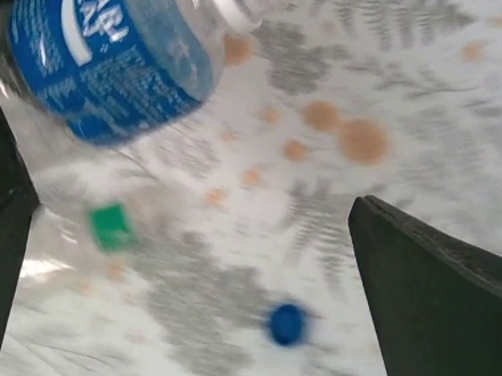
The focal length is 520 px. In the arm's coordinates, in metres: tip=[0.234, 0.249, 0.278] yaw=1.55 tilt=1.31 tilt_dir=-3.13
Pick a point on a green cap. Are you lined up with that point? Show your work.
Green cap: at (113, 223)
Spot straight below the gripper: (232, 313)
Error right in the picture ~ -0.083 m
Error up in the picture ~ 0.057 m
Picture right, in the arm's axes = (cos(yaw), sin(yaw)) = (cos(1.55), sin(1.55)) = (0.021, 1.000)
Picture up, in the arm's axes = (-sin(yaw), cos(yaw)) = (-1.000, 0.021)
Move = error right * picture right + error up * picture up = -0.083 * (0.021, 1.000) + 0.057 * (-1.000, 0.021) = (-0.059, -0.082) m
Goal = tip + move = (0.234, 0.249) + (-0.059, -0.082) = (0.175, 0.167) m
Length of the move = sqrt((-0.059)**2 + (-0.082)**2) = 0.101 m
Lined up (within 0.02 m)? 0.101 >= 0.02, so no
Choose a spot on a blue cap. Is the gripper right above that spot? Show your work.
Blue cap: at (288, 323)
Spot straight below the gripper: (232, 313)
Error right in the picture ~ 0.041 m
Error up in the picture ~ -0.007 m
Picture right, in the arm's axes = (cos(yaw), sin(yaw)) = (cos(1.55), sin(1.55)) = (0.021, 1.000)
Picture up, in the arm's axes = (-sin(yaw), cos(yaw)) = (-1.000, 0.021)
Move = error right * picture right + error up * picture up = 0.041 * (0.021, 1.000) + (-0.007) * (-1.000, 0.021) = (0.008, 0.041) m
Goal = tip + move = (0.234, 0.249) + (0.008, 0.041) = (0.242, 0.290) m
Length of the move = sqrt(0.008**2 + 0.041**2) = 0.042 m
Lined up (within 0.02 m)? 0.042 >= 0.02, so no
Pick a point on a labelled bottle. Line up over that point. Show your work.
Labelled bottle: at (100, 47)
Spot straight below the gripper: (232, 313)
Error right in the picture ~ -0.026 m
Error up in the picture ~ 0.045 m
Picture right, in the arm's axes = (cos(yaw), sin(yaw)) = (cos(1.55), sin(1.55)) = (0.021, 1.000)
Picture up, in the arm's axes = (-sin(yaw), cos(yaw)) = (-1.000, 0.021)
Move = error right * picture right + error up * picture up = -0.026 * (0.021, 1.000) + 0.045 * (-1.000, 0.021) = (-0.046, -0.025) m
Goal = tip + move = (0.234, 0.249) + (-0.046, -0.025) = (0.188, 0.224) m
Length of the move = sqrt((-0.046)**2 + (-0.025)**2) = 0.052 m
Already lined up (within 0.02 m)? 0.052 >= 0.02, so no
